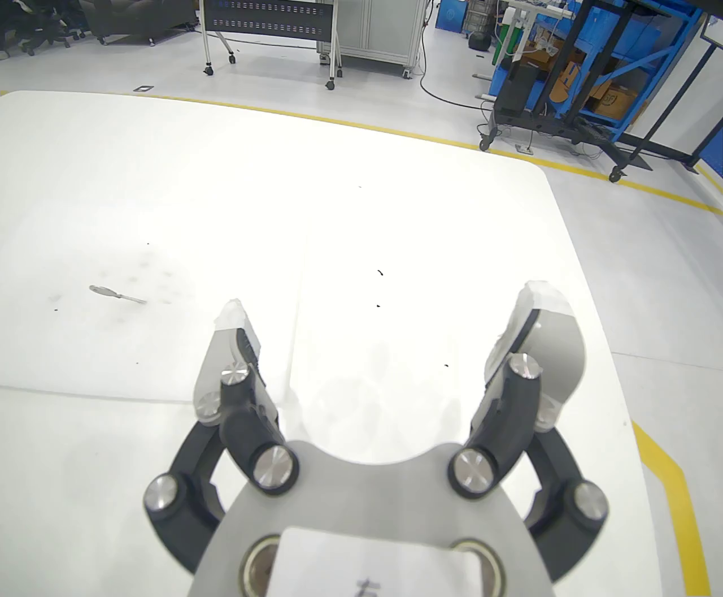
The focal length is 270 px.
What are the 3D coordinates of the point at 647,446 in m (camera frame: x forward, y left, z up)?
(0.802, -0.918, -0.538)

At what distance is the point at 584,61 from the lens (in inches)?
68.72

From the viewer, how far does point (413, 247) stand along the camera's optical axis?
29.6 centimetres

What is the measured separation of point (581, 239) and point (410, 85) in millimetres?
2015

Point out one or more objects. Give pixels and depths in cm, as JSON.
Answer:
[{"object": "thin silver key", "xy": [112, 293], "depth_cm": 22.3}]

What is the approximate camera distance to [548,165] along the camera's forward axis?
178.7cm

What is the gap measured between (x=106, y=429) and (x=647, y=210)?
2510 millimetres

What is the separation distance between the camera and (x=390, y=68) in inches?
102.74

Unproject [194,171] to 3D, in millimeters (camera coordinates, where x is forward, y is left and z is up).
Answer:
(328, 218, 142)

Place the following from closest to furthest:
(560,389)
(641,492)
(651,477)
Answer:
1. (560,389)
2. (641,492)
3. (651,477)

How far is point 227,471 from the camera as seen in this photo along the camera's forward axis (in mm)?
168

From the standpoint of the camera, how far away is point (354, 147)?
15.54 inches

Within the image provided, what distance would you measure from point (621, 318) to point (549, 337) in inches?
56.72

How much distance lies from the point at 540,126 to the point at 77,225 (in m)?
2.40

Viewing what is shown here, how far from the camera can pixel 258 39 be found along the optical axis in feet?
9.24

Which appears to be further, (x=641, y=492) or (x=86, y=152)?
(x=86, y=152)

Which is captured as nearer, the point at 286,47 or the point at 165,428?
the point at 165,428

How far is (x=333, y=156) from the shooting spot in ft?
1.23
